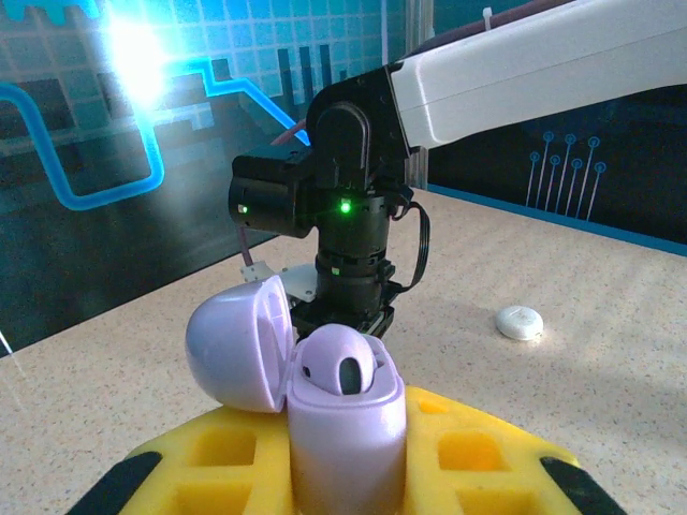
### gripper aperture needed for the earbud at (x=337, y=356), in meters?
0.012 meters

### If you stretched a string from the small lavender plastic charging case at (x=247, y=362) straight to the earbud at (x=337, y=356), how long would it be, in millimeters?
14 millimeters

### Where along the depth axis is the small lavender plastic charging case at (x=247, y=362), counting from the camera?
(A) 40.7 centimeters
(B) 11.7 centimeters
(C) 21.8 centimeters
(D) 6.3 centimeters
D

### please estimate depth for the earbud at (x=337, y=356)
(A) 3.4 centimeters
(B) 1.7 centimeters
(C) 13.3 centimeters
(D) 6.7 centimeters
D

